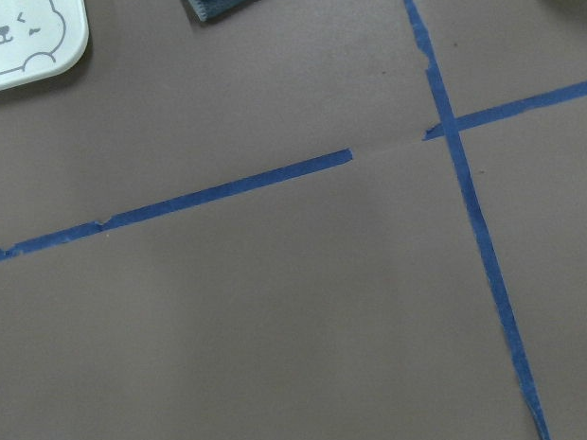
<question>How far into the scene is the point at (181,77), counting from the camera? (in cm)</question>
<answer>Looks like 33 cm.</answer>
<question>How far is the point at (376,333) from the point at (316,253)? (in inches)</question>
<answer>Estimated: 3 in.</answer>
